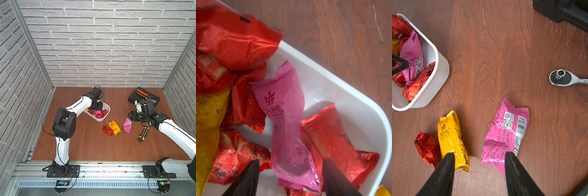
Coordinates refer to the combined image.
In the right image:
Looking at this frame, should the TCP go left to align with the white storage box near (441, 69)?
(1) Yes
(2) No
(1) Yes
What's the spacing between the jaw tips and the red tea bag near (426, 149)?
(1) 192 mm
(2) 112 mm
(1) 192 mm
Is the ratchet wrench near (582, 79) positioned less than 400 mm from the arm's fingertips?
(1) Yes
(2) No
(1) Yes
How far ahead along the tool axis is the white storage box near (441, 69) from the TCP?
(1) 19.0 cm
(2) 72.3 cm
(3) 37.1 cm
(1) 19.0 cm
